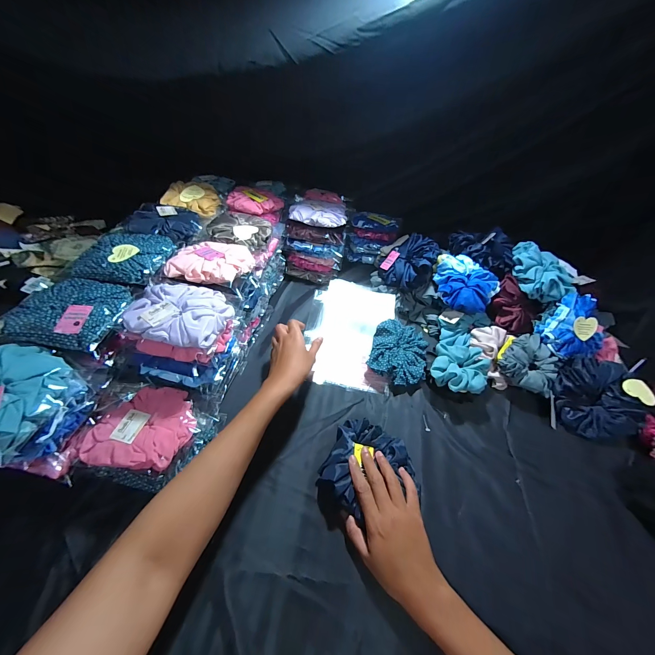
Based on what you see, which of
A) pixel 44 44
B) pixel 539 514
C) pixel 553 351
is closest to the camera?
pixel 539 514

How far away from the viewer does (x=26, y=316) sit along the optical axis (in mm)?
360

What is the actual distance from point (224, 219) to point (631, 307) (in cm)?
87.8

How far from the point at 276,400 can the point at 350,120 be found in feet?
2.33

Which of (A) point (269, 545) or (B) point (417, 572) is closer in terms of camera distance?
(B) point (417, 572)

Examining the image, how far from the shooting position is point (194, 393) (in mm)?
415

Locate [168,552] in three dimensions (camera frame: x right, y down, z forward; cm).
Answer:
(-14.6, 20.7, 25.9)

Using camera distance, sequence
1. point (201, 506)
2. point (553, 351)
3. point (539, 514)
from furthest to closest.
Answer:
point (553, 351) > point (539, 514) > point (201, 506)

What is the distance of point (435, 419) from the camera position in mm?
479

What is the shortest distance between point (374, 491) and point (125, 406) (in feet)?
1.14

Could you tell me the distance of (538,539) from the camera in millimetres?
381

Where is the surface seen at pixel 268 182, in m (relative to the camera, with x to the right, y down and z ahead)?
(-0.150, -0.371, 0.720)

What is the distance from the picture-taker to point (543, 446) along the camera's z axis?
0.46 metres

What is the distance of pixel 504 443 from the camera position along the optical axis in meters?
0.47

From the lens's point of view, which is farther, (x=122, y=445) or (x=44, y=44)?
(x=44, y=44)

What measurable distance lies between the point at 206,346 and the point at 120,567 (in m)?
0.22

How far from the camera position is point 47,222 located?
869mm

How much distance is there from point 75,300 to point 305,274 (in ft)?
1.42

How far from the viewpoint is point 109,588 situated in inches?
8.79

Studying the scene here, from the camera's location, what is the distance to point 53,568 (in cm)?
32.1

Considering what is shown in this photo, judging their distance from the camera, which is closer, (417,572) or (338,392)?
(417,572)

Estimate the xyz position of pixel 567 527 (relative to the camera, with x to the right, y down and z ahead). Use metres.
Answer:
(0.335, 0.278, 0.393)

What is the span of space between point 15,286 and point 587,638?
111.6 cm
